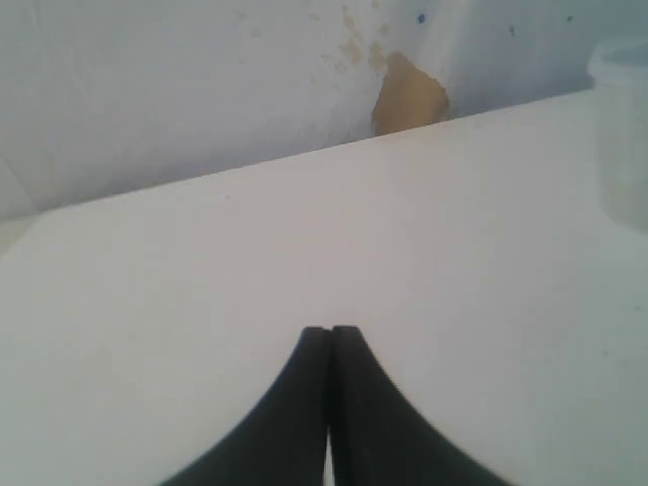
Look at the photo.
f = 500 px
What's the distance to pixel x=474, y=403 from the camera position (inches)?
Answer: 11.7 inches from the camera.
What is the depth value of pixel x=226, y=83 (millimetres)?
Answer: Estimated at 681 millimetres.
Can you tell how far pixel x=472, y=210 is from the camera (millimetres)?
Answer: It's roughly 472 millimetres from the lens.
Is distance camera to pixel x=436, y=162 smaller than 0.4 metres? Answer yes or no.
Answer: No.
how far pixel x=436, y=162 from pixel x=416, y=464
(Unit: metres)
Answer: Best guess: 0.537 metres.
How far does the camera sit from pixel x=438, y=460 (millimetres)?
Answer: Roughly 67 millimetres from the viewpoint.
